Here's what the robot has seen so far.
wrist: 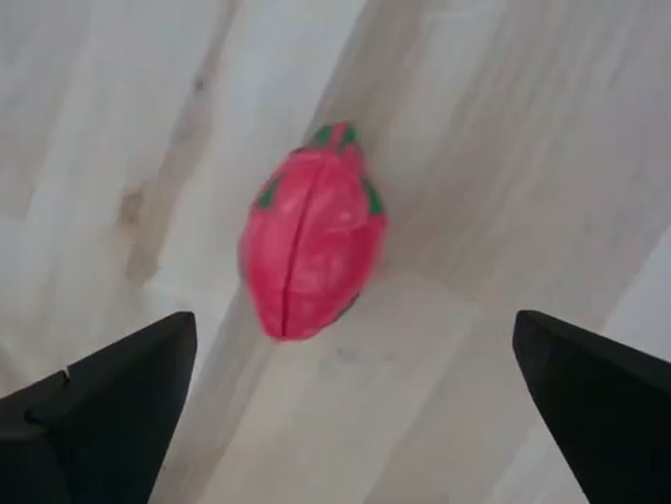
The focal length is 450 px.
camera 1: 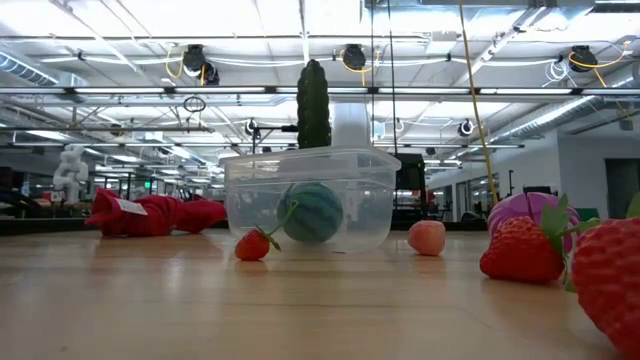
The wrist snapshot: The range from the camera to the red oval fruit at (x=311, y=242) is 136 mm.
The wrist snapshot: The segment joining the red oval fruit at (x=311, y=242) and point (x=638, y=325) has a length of 141 mm.
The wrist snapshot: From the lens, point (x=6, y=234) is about 188 mm away.
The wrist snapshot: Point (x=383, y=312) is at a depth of 187 mm.
